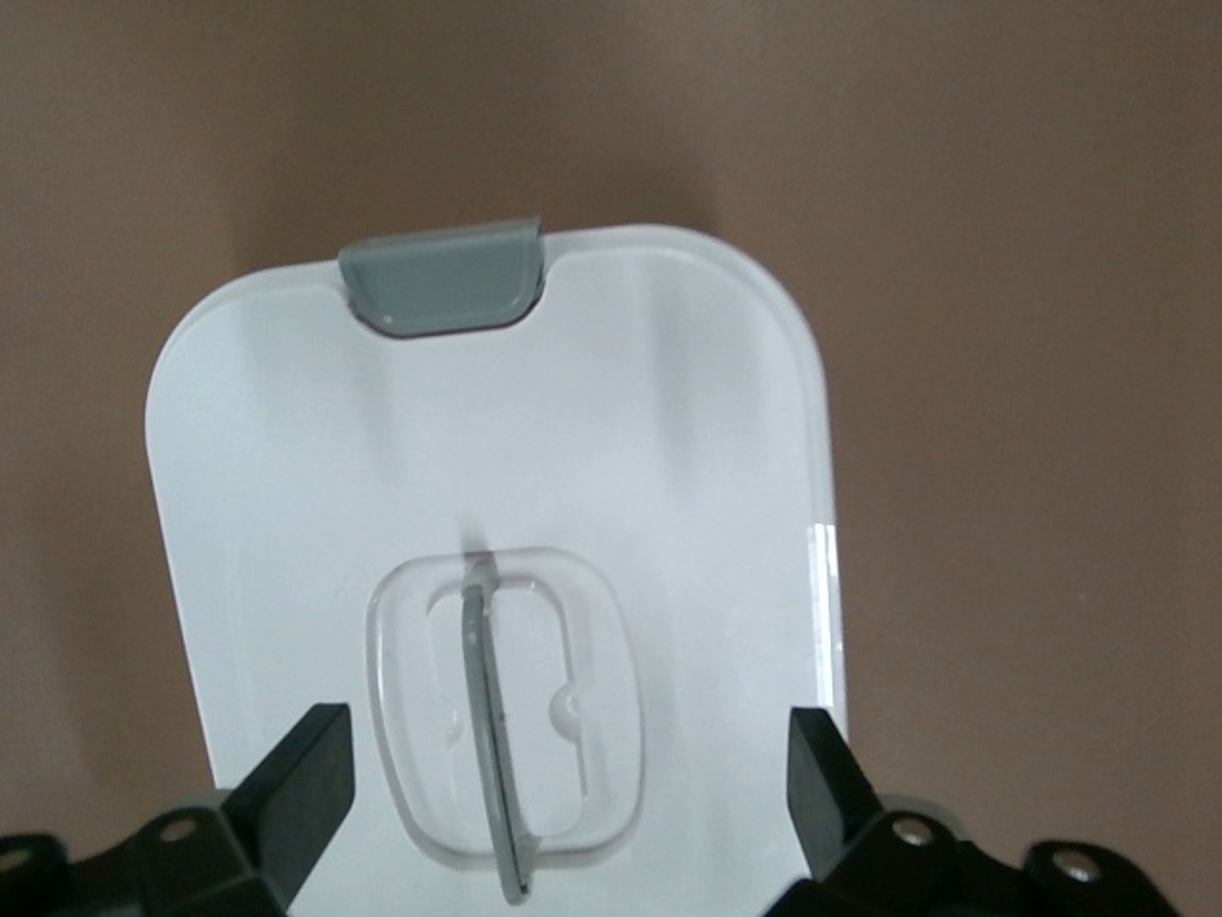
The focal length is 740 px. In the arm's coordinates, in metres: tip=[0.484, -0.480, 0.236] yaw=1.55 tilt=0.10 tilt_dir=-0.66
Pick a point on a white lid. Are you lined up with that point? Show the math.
White lid: at (625, 440)
Where the gripper would land: (602, 606)
Gap right in the image ≈ 0.009 m
Gap up in the image ≈ 0.057 m
Image right, in the arm's axes = (cos(yaw), sin(yaw)) = (cos(1.55), sin(1.55)) = (0.021, 1.000)
Image up, in the arm's axes = (-sin(yaw), cos(yaw)) = (-1.000, 0.021)
Move = gap right × image right + gap up × image up = 0.009 × (0.021, 1.000) + 0.057 × (-1.000, 0.021) = (-0.057, 0.010) m
Goal = tip + move = (0.484, -0.480) + (-0.057, 0.010) = (0.427, -0.470) m
Distance to move = √((-0.057)² + 0.010²) = 0.058 m
Lined up (within 0.02 m)? 0.058 ≥ 0.02, so no
